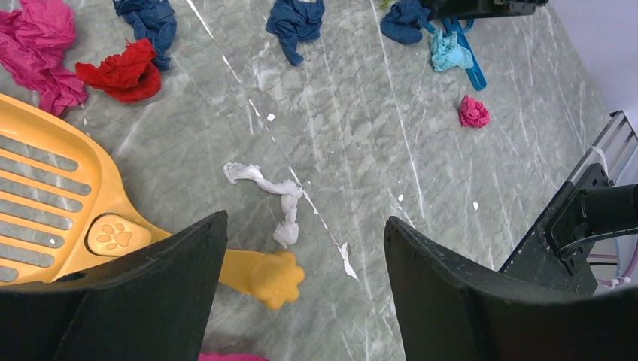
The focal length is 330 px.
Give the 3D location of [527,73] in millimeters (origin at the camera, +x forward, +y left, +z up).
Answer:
(469, -306, 160)

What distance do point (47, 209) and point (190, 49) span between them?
0.144 metres

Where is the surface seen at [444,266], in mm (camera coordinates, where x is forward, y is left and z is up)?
(89, -35, -23)

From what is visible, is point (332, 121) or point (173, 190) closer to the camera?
point (173, 190)

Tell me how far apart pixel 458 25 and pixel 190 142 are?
0.344 m

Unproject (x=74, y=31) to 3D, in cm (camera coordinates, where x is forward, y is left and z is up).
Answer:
(19.6, 14.9, 9.2)

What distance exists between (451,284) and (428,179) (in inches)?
10.62

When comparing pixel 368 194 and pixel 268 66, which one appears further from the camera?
pixel 368 194

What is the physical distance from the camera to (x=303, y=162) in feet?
0.886

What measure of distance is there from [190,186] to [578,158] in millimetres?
552

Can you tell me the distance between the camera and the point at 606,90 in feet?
1.918

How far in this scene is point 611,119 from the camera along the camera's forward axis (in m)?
0.571

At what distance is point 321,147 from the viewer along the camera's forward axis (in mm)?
281

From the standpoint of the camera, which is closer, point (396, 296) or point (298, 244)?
point (396, 296)

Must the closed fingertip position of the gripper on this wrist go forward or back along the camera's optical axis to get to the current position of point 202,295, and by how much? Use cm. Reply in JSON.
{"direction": "back", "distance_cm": 3.2}

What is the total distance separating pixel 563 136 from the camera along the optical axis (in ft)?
1.576

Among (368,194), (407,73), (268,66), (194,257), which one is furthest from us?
(407,73)

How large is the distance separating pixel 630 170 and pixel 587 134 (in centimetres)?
12.1

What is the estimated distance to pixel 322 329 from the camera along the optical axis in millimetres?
248

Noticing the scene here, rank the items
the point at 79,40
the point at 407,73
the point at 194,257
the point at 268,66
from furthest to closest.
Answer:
the point at 407,73 → the point at 268,66 → the point at 79,40 → the point at 194,257

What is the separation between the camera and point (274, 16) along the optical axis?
0.277 meters

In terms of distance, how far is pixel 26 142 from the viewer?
7.39 inches

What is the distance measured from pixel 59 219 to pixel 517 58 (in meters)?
0.557

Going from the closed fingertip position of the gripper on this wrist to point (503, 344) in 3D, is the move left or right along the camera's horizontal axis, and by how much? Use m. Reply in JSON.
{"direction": "right", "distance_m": 0.038}

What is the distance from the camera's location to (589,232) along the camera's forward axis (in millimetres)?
423

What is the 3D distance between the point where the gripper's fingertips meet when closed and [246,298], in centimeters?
11.0

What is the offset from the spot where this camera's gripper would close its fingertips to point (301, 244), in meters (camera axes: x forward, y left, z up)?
(0.105, 0.007, -0.031)
